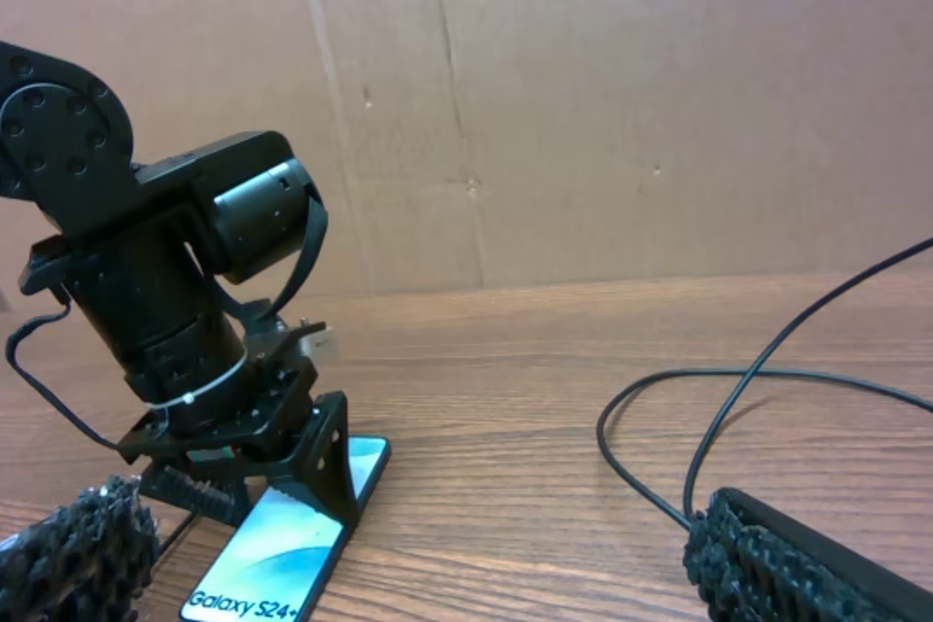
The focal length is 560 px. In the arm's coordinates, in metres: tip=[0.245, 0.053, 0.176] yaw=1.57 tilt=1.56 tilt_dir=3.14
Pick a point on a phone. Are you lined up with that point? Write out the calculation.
Phone: pixel (263, 581)
Going straight down, the gripper lands: below the picture
Gap right in the picture ≈ -0.128 m
Gap up in the picture ≈ 0.145 m
Picture right, in the arm's axes = (cos(yaw), sin(yaw)) = (cos(1.57), sin(1.57)) = (0.001, 1.000)
Picture up, in the arm's axes = (-sin(yaw), cos(yaw)) = (-1.000, 0.001)
Move = gap right · picture right + gap up · picture up = -0.128 · (0.001, 1.000) + 0.145 · (-1.000, 0.001) = (-0.145, -0.128) m
Goal = tip + move = (0.245, 0.053) + (-0.145, -0.128) = (0.100, -0.075) m
Length of the move = √((-0.145)² + (-0.128)²) = 0.193 m
Lined up (within 0.02 m)? 0.193 ≥ 0.02, so no
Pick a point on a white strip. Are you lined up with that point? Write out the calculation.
White strip: pixel (190, 396)
Going straight down, the gripper lands: below the picture
Gap right in the picture ≈ -0.131 m
Gap up in the picture ≈ 0.157 m
Picture right, in the arm's axes = (cos(yaw), sin(yaw)) = (cos(1.57), sin(1.57)) = (0.001, 1.000)
Picture up, in the arm's axes = (-sin(yaw), cos(yaw)) = (-1.000, 0.001)
Move = gap right · picture right + gap up · picture up = -0.131 · (0.001, 1.000) + 0.157 · (-1.000, 0.001) = (-0.157, -0.131) m
Goal = tip + move = (0.245, 0.053) + (-0.157, -0.131) = (0.088, -0.078) m
Length of the move = √((-0.157)² + (-0.131)²) = 0.204 m
Lined up (within 0.02 m)? 0.204 ≥ 0.02, so no
